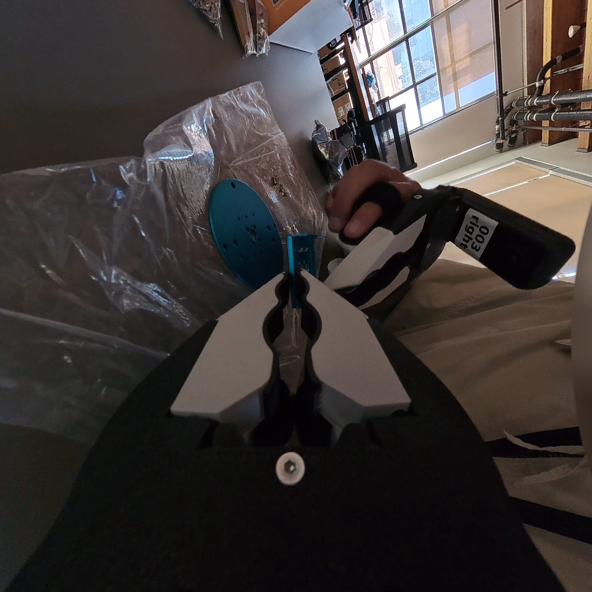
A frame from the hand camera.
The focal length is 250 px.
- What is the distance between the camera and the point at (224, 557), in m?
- I'd estimate 0.039 metres.
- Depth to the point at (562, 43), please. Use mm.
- The depth is 3503 millimetres.
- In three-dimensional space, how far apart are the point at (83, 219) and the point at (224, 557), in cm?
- Looks like 10.2 centimetres.
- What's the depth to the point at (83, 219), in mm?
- Looks like 85 millimetres.
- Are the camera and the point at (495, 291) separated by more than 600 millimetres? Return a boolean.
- false
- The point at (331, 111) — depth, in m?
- I'd say 0.561 metres.
